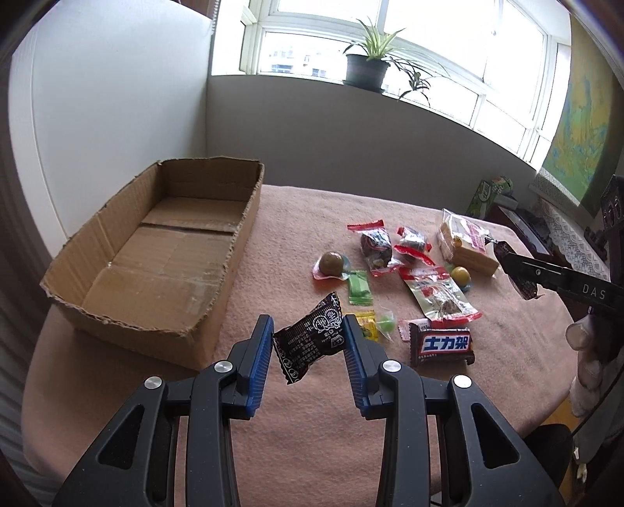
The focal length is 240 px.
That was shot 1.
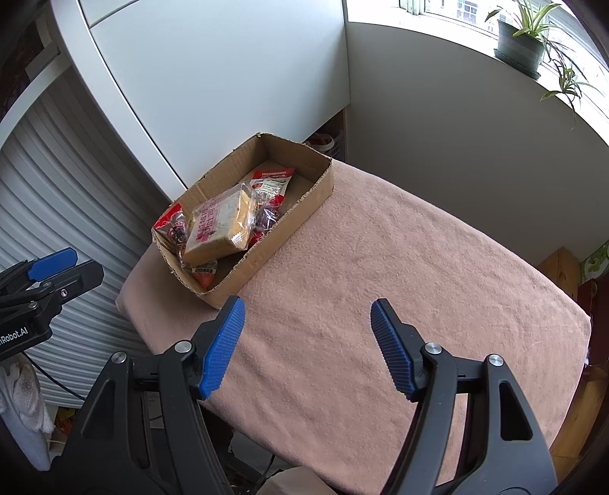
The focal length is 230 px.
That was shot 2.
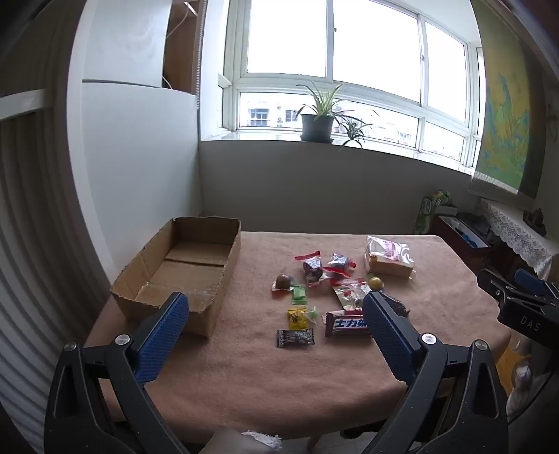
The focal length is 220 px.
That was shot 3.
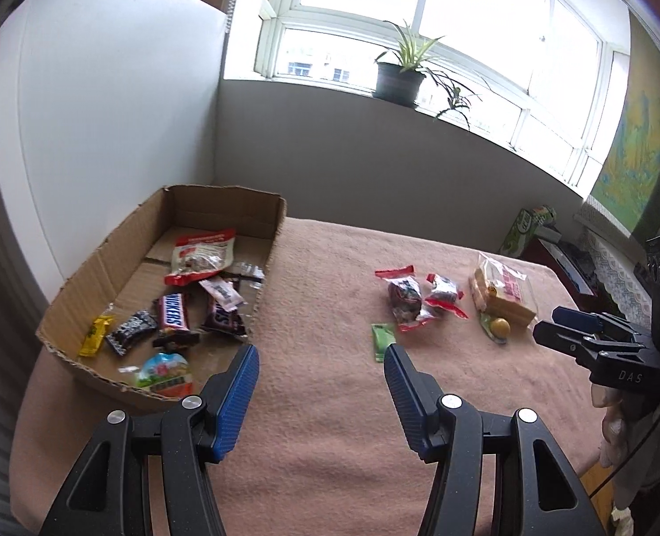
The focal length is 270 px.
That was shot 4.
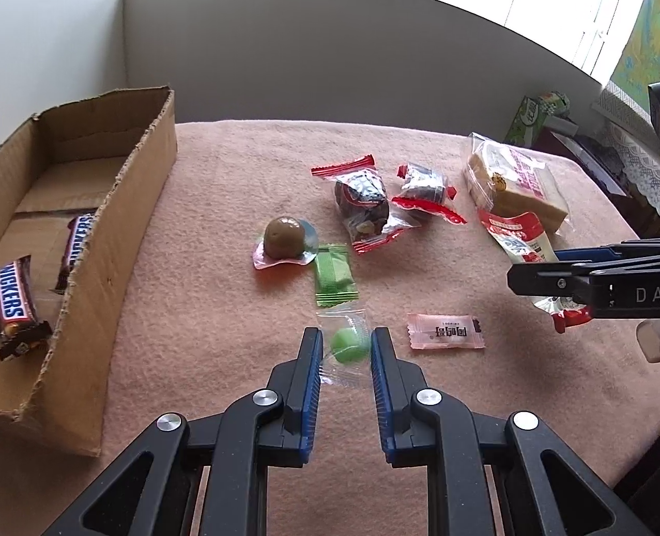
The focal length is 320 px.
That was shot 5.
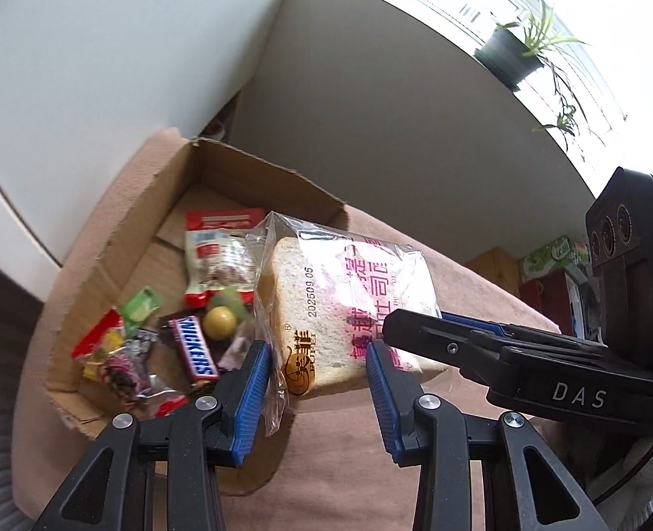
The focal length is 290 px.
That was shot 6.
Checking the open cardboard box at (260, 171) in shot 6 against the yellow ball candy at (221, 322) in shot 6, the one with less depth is the yellow ball candy.
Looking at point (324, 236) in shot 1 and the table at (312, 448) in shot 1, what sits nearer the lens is the table at (312, 448) in shot 1.
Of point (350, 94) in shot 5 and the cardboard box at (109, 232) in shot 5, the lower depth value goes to the cardboard box at (109, 232) in shot 5.
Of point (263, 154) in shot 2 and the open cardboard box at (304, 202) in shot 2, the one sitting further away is point (263, 154) in shot 2.
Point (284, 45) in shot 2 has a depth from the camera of 38.0 cm.
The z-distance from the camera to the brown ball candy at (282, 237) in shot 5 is 18.5 cm.
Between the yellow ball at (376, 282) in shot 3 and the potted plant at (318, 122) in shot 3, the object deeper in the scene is the potted plant.
